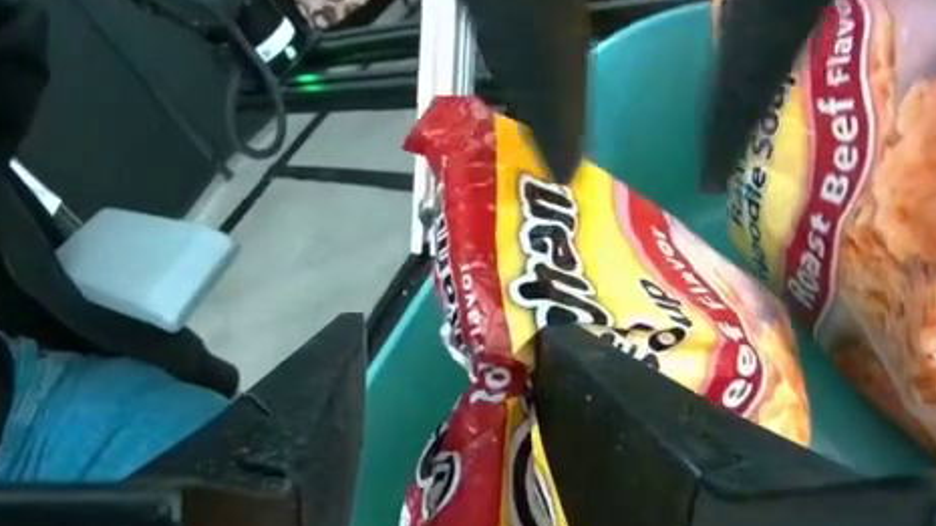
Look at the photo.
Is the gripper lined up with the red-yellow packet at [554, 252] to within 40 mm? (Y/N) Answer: Y
